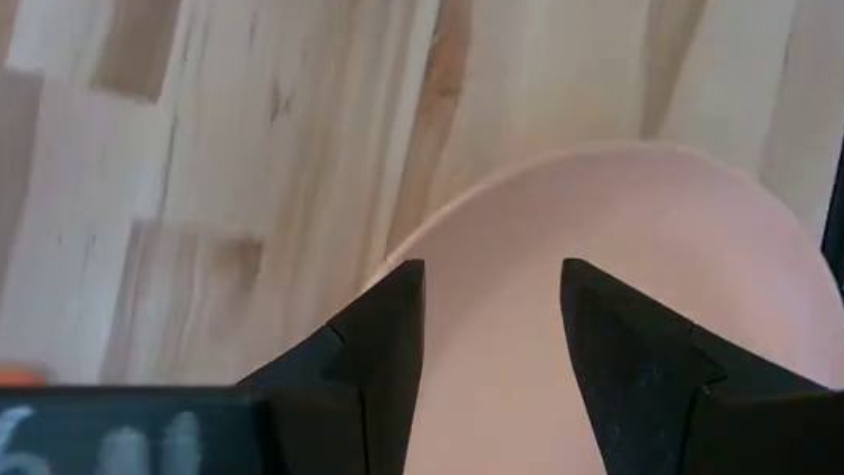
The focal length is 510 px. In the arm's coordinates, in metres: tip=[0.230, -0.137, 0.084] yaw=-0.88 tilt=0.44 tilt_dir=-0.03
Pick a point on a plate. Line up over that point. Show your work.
Plate: pixel (639, 270)
Going straight down, the gripper lands at: (405, 238)
Error right in the picture ≈ 0.110 m
Error up in the picture ≈ -0.019 m
Picture right, in the arm's axes = (cos(yaw), sin(yaw)) = (cos(-0.88), sin(-0.88)) = (0.637, -0.771)
Picture up, in the arm's axes = (-sin(yaw), cos(yaw)) = (0.771, 0.637)
Move = error right · picture right + error up · picture up = 0.110 · (0.637, -0.771) + (-0.019) · (0.771, 0.637) = (0.055, -0.097) m
Target = tip + move = (0.230, -0.137) + (0.055, -0.097) = (0.285, -0.234) m
Length of the move = √(0.055² + (-0.097)²) = 0.112 m
Lined up before the move (within 0.02 m)? 0.112 ≥ 0.02, so no
